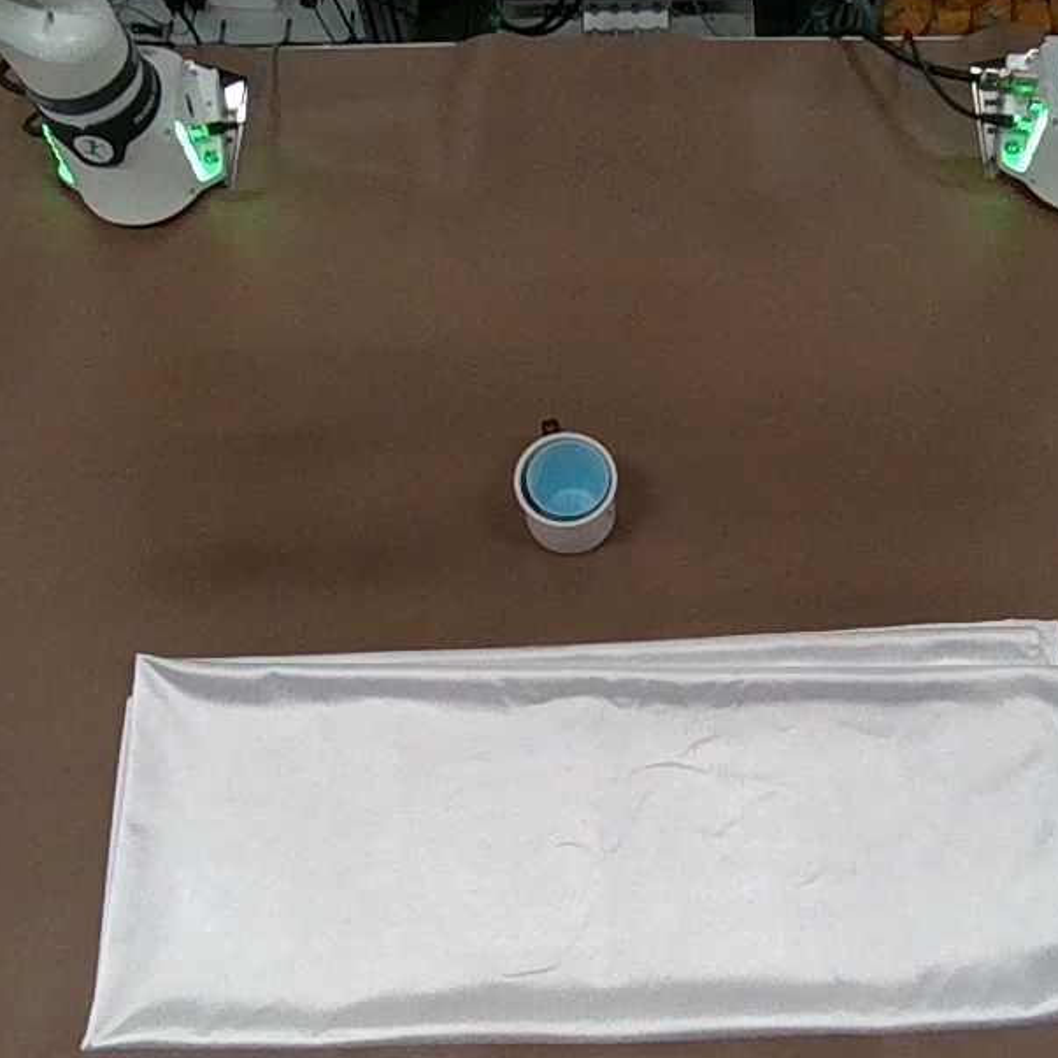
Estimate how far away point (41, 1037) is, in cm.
100.0
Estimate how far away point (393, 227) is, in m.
1.28
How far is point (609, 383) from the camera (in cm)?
120.2
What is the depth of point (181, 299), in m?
1.25
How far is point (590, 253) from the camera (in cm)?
124.2
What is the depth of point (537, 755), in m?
1.06
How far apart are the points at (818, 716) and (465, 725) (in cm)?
32.6
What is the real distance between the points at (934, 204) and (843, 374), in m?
0.24
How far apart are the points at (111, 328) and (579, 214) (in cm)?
51.9
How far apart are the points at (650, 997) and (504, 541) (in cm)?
44.7
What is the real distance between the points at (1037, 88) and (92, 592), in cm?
111.5
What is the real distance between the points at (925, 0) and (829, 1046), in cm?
187.2
